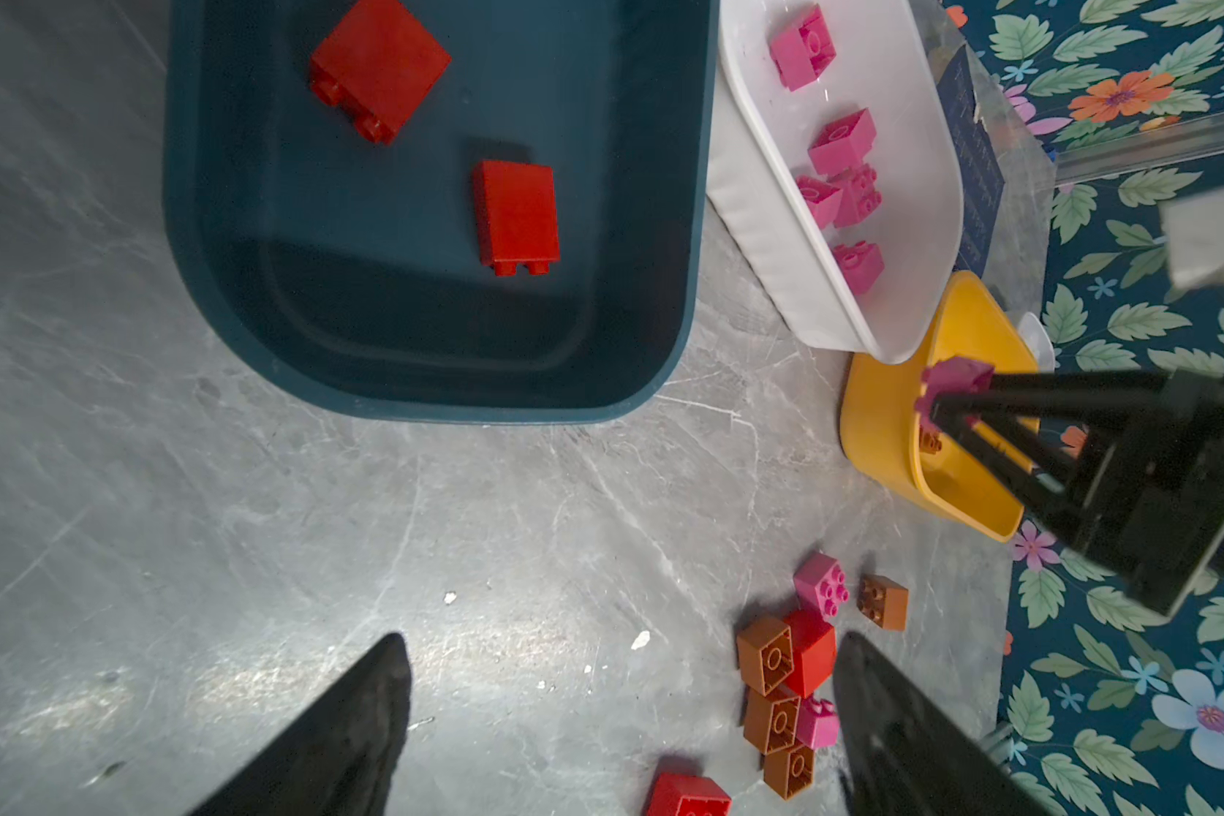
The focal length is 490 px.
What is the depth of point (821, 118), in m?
0.349
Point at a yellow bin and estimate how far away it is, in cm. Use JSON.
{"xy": [867, 433], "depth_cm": 36.1}
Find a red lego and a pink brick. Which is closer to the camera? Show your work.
Red lego: at (379, 61), depth ≈ 17.6 cm
Pink brick: at (842, 144), depth ≈ 32.6 cm
Compare the depths: 17.6 < 32.6
Closer to the camera: red lego
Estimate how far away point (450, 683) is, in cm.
21.8
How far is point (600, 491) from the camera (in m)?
0.260
